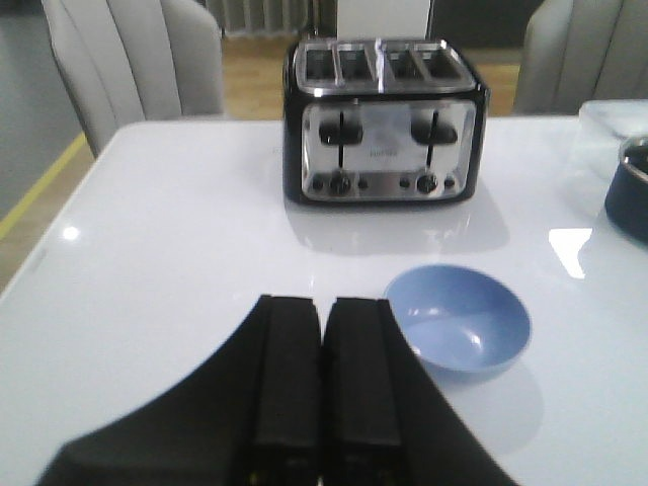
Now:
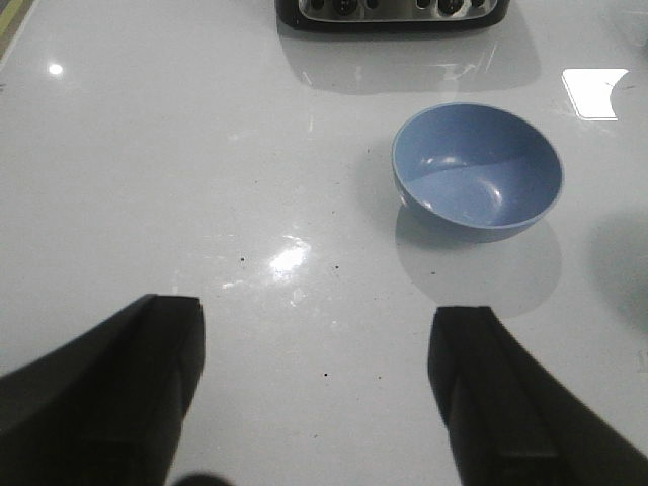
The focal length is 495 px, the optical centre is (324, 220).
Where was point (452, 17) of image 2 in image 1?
[428, 196]
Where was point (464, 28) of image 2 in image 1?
[440, 204]
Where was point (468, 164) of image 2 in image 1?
[450, 315]
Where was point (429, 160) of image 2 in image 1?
[416, 311]
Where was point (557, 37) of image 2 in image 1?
[521, 210]
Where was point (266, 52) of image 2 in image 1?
[275, 222]
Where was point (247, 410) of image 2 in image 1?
out of view
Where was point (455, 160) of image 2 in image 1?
[438, 312]
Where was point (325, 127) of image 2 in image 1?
[325, 283]
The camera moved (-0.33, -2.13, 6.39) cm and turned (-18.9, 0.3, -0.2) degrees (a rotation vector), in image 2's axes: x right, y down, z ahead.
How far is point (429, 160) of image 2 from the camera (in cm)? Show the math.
Match in image 1: (416, 311)
Lens distortion: small
Corrected for the turn = (416, 311) rotated by (18.9, -0.3, 0.2) degrees = (413, 146)
Shift in x = 413 - 429 = -16 px
Pixels from centre = 413 - 324 = 89 px
Depth = (focal length * move right - pixels from centre * move ahead) / shift = (495 * (-0.33) - 89 * 6.39) / (-16) = (-163.35 - 568.71) / (-16) = -732.06 / (-16) = 45.8 cm
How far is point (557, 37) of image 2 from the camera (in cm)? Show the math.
Match in image 1: (521, 210)
Lens distortion: small
Corrected for the turn = (521, 210) rotated by (18.9, -0.3, 0.2) degrees = (531, 40)
Shift in x = 531 - 557 = -26 px
Pixels from centre = 531 - 324 = 207 px
Depth = (focal length * move right - pixels from centre * move ahead) / shift = (495 * (-0.33) - 207 * 6.39) / (-26) = (-163.35 - 1322.73) / (-26) = -1486.08 / (-26) = 57.2 cm
